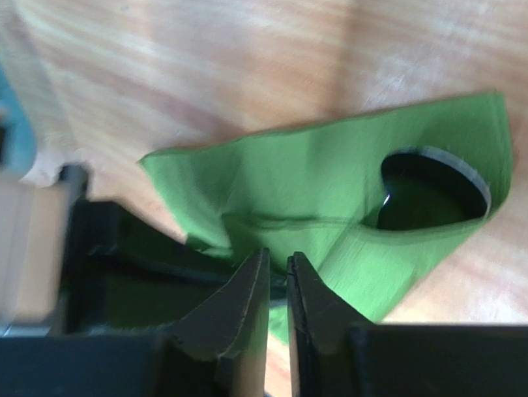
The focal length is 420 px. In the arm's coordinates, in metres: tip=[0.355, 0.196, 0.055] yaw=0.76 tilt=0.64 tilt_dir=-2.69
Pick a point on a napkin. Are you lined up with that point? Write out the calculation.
Napkin: at (297, 187)
Going straight down, the gripper lands at: (339, 193)
Error right in the image ≈ -0.021 m
Error up in the image ≈ -0.005 m
Image right, in the arm's axes = (cos(yaw), sin(yaw)) = (cos(0.76), sin(0.76)) = (0.725, 0.689)
Image up, in the arm's axes = (-sin(yaw), cos(yaw)) = (-0.689, 0.725)
Move = error right × image right + error up × image up = -0.021 × (0.725, 0.689) + (-0.005) × (-0.689, 0.725) = (-0.012, -0.018) m
Target = tip + move = (0.355, 0.196) + (-0.012, -0.018) = (0.343, 0.178) m
Length of the move = √((-0.012)² + (-0.018)²) = 0.022 m
Lined up (within 0.02 m)? 0.022 ≥ 0.02, so no
